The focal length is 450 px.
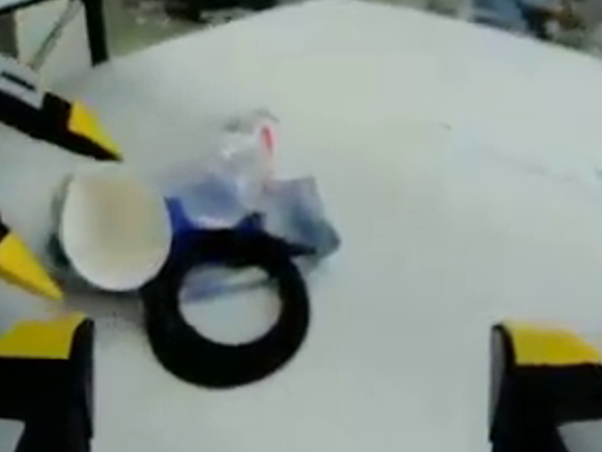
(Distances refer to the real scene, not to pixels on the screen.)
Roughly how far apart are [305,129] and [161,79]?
24.3cm

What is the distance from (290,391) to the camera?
0.808 feet

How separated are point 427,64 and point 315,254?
0.495 metres

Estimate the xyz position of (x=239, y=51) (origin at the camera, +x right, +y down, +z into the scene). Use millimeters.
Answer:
(-100, -281, 684)

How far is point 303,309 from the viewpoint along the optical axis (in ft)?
0.920

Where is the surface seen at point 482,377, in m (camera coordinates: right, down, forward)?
(0.110, 0.098, 0.252)

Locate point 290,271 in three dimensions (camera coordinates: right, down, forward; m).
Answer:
(-0.007, 0.030, 0.298)

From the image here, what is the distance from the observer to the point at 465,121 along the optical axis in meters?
0.514

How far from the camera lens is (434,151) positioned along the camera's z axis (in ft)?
1.490

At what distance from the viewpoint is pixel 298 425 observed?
229mm

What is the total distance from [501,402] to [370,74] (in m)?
0.588

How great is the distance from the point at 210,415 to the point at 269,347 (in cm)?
5.5

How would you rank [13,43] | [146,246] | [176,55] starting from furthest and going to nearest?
[13,43]
[176,55]
[146,246]

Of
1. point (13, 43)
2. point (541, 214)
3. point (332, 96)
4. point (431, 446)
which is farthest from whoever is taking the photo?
point (13, 43)

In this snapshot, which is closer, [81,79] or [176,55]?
[81,79]

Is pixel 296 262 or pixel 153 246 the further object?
pixel 296 262

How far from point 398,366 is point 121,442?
16.3 cm

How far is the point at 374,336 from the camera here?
0.912ft

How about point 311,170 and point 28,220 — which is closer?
point 28,220

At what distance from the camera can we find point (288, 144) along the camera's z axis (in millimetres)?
455

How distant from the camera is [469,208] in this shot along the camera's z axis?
38.2 cm

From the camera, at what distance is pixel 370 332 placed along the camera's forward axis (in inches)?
11.04

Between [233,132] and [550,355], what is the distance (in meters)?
0.304
